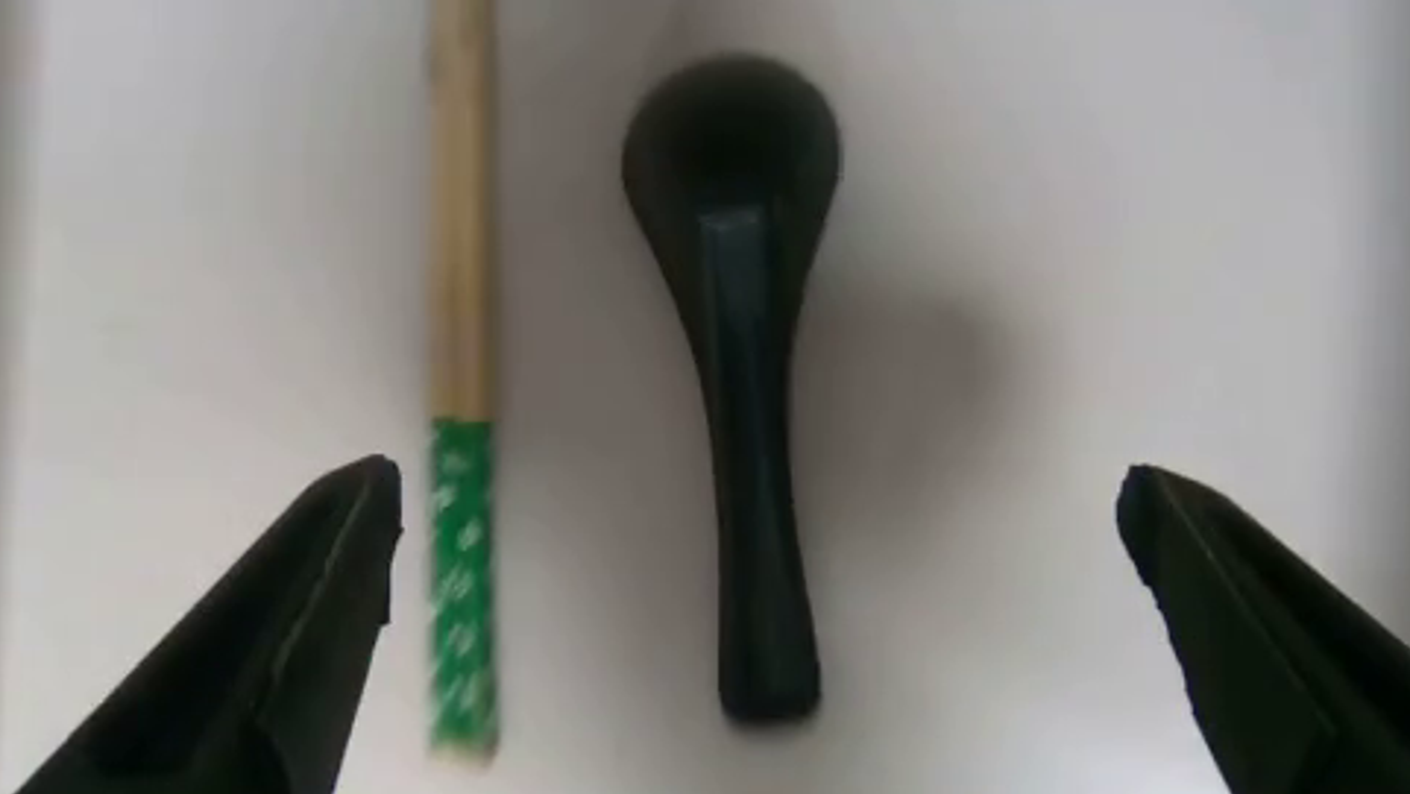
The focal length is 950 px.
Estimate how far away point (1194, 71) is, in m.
0.20
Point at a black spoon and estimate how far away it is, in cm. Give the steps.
Pixel: (748, 338)
Edge pixels: (731, 57), (731, 719)
Apparent size = 719 - 57 = 662 px
Physical size ≈ 14.0 cm
Distance from the camera = focal length * physical size / apparent size = 950 * 14.0 / 662 = 20.1 cm
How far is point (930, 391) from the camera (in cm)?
21.0
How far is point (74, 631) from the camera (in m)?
0.22
